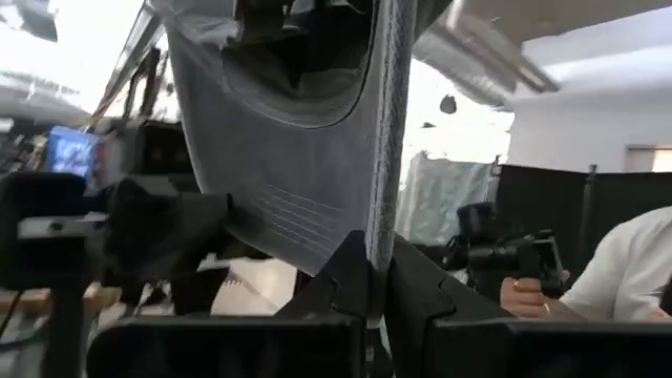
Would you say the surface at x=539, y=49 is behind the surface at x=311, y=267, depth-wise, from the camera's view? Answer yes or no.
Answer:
Yes
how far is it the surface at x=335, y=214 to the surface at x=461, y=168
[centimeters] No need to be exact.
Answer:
240 cm
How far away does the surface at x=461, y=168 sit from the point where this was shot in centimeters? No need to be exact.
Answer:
239 cm
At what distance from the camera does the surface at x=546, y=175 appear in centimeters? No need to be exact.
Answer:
207 cm
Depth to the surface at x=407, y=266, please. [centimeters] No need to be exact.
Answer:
8 cm
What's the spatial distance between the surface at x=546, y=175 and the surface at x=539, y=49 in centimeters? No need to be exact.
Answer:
217 cm
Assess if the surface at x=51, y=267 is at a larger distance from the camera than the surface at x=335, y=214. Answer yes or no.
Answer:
Yes
